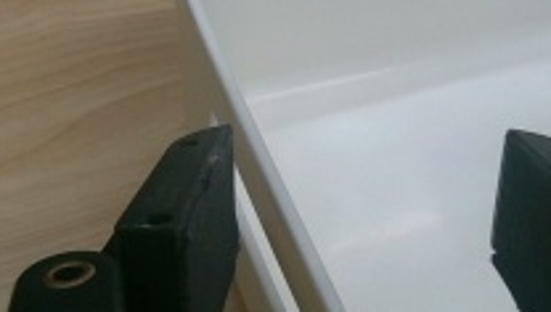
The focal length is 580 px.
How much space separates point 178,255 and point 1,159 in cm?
15.6

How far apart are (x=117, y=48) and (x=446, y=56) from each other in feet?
0.480

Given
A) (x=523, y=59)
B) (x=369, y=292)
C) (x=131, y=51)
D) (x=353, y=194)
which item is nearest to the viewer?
(x=369, y=292)

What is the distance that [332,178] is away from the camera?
218 mm

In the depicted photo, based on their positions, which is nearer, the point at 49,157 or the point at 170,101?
the point at 49,157

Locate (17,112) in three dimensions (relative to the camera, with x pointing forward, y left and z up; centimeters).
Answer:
(21.7, 9.4, 1.6)

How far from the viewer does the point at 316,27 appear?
0.217 metres

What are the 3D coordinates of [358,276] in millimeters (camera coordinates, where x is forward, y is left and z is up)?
(197, -29, -42)

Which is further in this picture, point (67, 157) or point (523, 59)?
point (523, 59)

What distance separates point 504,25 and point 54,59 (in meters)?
0.199

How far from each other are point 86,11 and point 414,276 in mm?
173

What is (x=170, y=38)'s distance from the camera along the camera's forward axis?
0.247 metres

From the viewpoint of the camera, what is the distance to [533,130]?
24.3 centimetres

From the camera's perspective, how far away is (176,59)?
0.791 ft

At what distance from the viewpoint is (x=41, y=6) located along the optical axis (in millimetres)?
247

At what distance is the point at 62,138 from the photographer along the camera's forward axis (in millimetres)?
213

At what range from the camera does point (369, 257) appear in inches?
7.93

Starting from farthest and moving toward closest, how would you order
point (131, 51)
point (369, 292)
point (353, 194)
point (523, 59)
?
point (523, 59)
point (131, 51)
point (353, 194)
point (369, 292)

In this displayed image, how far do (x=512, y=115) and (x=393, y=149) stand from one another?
6.3 cm

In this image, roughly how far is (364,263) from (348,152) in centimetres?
4.7

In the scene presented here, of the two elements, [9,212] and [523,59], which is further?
[523,59]

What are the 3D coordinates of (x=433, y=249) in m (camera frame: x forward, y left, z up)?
(0.206, -0.058, -0.034)

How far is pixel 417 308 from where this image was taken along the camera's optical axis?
7.60 inches
